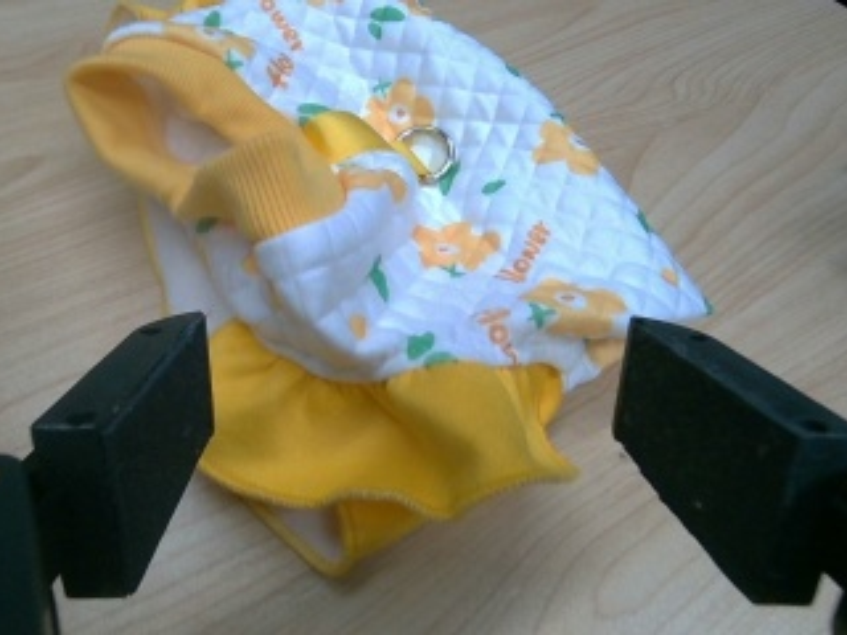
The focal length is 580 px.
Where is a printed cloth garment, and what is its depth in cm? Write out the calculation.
Pixel: (408, 244)
Edge pixels: (174, 311), (580, 143)
Size in the image = √((580 − 174)² + (311 − 143)²) = 439 px
True size ≈ 14.8 cm
Depth = focal length × true size / size in the image = 580 × 14.8 / 439 = 19.6 cm
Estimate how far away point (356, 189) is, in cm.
15.2
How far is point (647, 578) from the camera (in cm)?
15.4
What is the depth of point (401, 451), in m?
0.134
